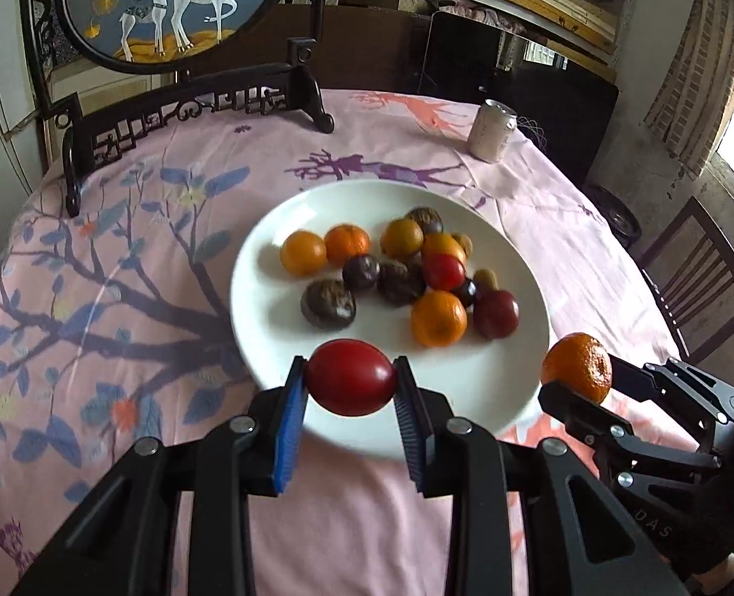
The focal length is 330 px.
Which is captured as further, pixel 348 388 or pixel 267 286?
pixel 267 286

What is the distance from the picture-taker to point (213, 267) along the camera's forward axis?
0.256m

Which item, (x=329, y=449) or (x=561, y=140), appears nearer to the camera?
(x=329, y=449)

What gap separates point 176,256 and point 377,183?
0.206 metres

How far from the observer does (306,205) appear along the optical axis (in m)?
0.277

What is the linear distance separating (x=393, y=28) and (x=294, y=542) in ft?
4.064

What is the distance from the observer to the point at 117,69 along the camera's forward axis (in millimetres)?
223

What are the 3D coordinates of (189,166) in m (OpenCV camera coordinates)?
(-0.214, -0.158, 0.328)

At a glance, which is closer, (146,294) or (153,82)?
(146,294)

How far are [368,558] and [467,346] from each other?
17.5 cm

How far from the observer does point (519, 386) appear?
0.217 meters

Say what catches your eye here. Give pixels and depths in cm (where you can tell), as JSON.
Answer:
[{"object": "white plate", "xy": [265, 327], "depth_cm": 21.8}, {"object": "red tomato-like fruit", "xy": [350, 383], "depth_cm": 10.7}, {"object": "wooden chair", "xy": [702, 285]}, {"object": "drink can", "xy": [494, 132], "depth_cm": 41.0}]

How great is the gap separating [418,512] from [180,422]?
16.8 cm

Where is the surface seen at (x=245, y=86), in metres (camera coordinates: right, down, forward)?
(-0.167, -0.296, 0.361)

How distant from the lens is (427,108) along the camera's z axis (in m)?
0.543

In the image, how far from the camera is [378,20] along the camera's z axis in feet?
2.545

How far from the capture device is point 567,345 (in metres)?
0.143

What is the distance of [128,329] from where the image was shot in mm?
209
